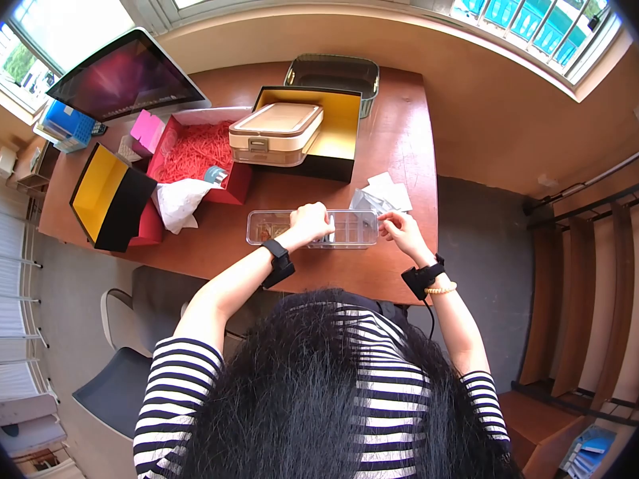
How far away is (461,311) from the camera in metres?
0.36

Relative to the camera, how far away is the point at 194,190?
0.52 metres

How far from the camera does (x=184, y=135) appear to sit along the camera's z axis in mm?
627

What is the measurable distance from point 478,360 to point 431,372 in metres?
0.17

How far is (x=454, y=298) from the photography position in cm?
38.0

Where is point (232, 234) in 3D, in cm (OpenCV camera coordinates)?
(-24.2, -1.5, 65.7)

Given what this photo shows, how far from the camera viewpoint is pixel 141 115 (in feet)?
1.50

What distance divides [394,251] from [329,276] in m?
0.17

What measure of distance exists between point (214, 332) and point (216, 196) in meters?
0.37

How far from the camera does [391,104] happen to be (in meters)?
0.68

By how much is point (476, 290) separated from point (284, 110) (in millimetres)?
1466

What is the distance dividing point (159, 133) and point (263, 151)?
0.39 m

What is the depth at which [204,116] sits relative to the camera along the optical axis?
23.23 inches

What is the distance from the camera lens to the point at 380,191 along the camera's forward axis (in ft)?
1.95

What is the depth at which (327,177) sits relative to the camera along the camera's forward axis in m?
0.62

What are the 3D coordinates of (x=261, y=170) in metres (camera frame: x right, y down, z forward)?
(-0.153, -0.184, 0.622)

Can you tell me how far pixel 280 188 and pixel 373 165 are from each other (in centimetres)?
25.8

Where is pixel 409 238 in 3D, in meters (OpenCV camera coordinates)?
(0.174, -0.002, 0.451)
